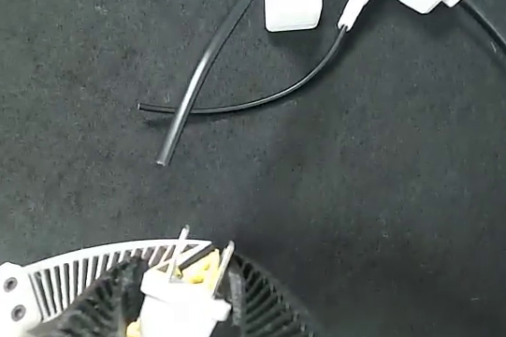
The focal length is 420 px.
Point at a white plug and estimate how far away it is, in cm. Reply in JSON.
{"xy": [288, 11], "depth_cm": 21.4}
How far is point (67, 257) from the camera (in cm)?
14.8
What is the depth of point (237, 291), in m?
0.118
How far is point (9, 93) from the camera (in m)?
0.247
